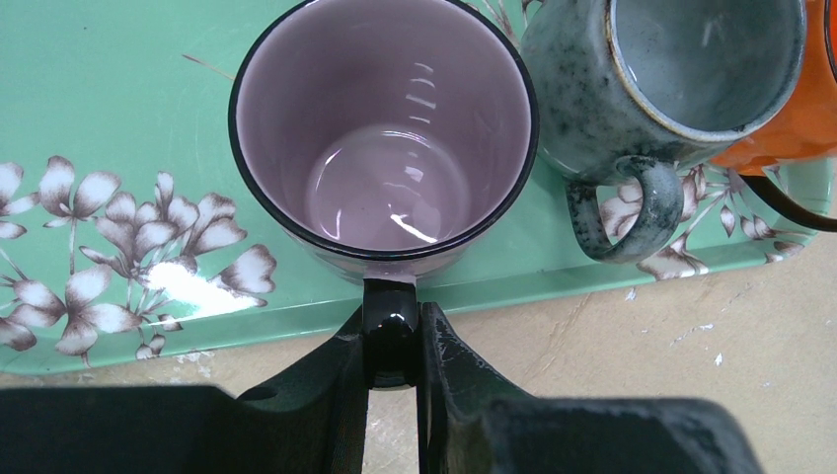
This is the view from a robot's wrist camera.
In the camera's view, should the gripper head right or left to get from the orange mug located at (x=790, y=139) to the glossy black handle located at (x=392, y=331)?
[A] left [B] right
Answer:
A
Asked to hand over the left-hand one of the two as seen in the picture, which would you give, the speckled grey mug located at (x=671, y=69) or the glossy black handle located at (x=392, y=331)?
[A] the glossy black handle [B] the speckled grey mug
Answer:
A
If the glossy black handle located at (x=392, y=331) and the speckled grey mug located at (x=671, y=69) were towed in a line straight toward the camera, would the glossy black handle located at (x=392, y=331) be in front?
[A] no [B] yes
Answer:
B
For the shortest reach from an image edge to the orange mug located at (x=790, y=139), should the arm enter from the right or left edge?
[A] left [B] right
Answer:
B
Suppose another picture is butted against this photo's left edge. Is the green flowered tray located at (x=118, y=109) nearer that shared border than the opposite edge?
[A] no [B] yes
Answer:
B
